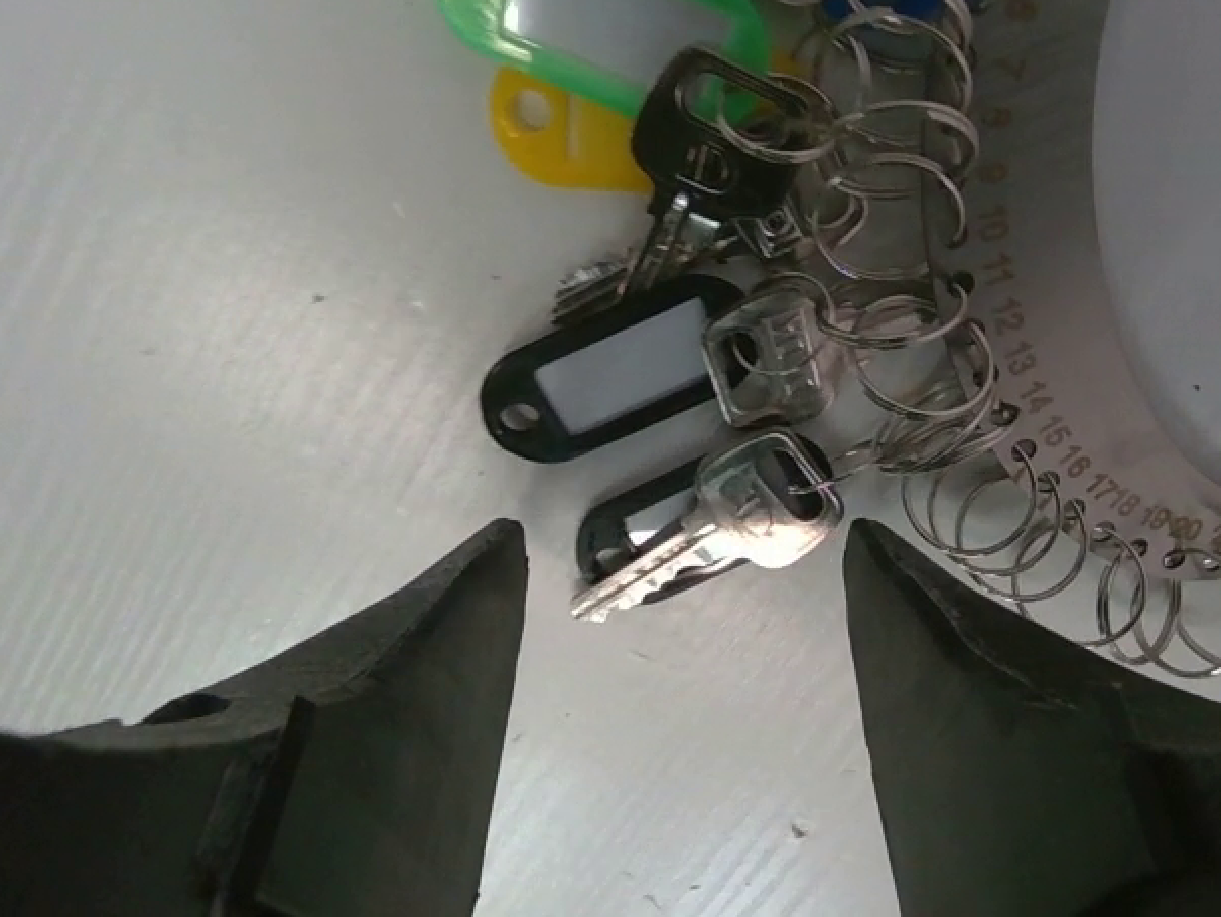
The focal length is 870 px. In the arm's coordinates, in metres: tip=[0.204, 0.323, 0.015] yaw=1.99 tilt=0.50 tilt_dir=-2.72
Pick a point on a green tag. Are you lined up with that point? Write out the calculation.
Green tag: pixel (583, 15)
Spot straight below the gripper: (684, 520)
Gap right in the image: about -0.014 m
Gap up in the image: about 0.081 m
Image right, in the arm's axes = (cos(yaw), sin(yaw)) = (cos(1.99), sin(1.99)) = (-0.407, 0.913)
Image up, in the arm's axes = (-sin(yaw), cos(yaw)) = (-0.913, -0.407)
Move = gap right * image right + gap up * image up = -0.014 * (-0.407, 0.913) + 0.081 * (-0.913, -0.407) = (-0.068, -0.046) m
Goal = tip + move = (0.204, 0.323) + (-0.068, -0.046) = (0.136, 0.277) m
Length of the move = sqrt((-0.068)^2 + (-0.046)^2) = 0.082 m
Lined up (within 0.02 m)? 0.082 >= 0.02, so no
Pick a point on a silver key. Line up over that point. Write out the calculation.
Silver key: pixel (760, 518)
Spot straight below the gripper: (684, 520)
Gap right in the image: about 0.013 m
Gap up in the image: about 0.002 m
Image right, in the arm's axes = (cos(yaw), sin(yaw)) = (cos(1.99), sin(1.99)) = (-0.407, 0.913)
Image up, in the arm's axes = (-sin(yaw), cos(yaw)) = (-0.913, -0.407)
Move = gap right * image right + gap up * image up = 0.013 * (-0.407, 0.913) + 0.002 * (-0.913, -0.407) = (-0.007, 0.011) m
Goal = tip + move = (0.204, 0.323) + (-0.007, 0.011) = (0.197, 0.334) m
Length of the move = sqrt((-0.007)^2 + 0.011^2) = 0.013 m
Lined up before the move (within 0.02 m)? 0.013 < 0.02, so yes
